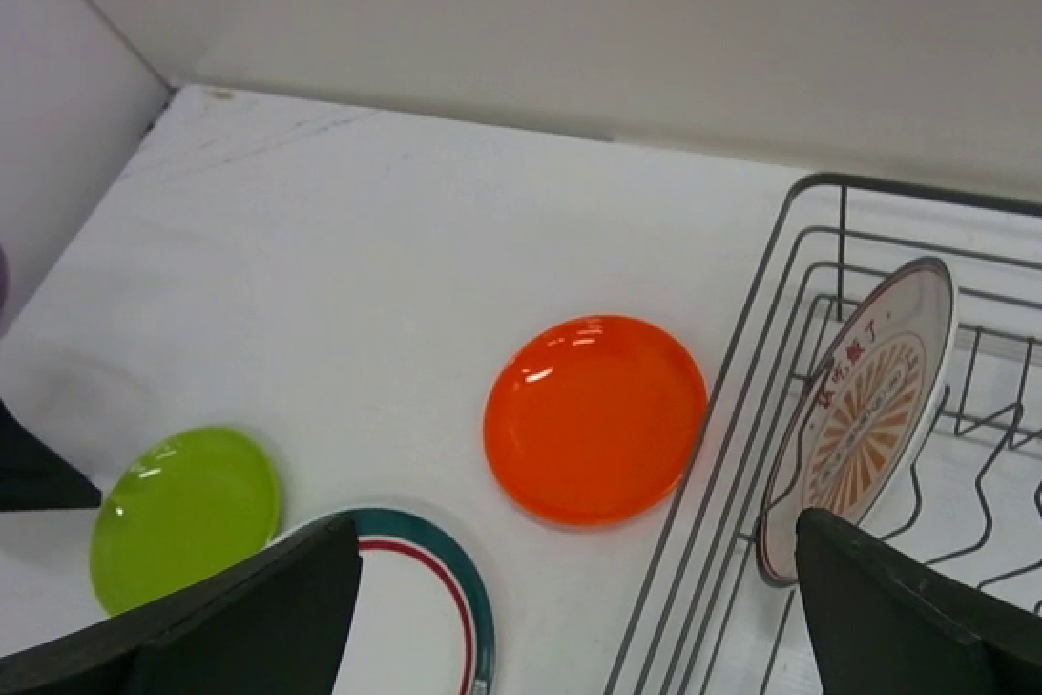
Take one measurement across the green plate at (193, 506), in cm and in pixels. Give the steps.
Actual span ≈ 14.8 cm
Edge pixels: (90, 556), (271, 465)
Span in pixels = √((271 - 90)² + (556 - 465)²) = 203 px
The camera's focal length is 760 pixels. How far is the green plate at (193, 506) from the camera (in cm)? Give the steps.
Depth = focal length × actual span / span in pixels = 760 × 14.8 / 203 = 55.4 cm
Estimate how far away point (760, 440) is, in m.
0.483
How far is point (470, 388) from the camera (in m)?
0.545
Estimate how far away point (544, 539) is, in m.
0.487
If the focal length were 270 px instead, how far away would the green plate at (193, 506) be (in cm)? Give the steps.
Depth = focal length × actual span / span in pixels = 270 × 14.8 / 203 = 19.7 cm
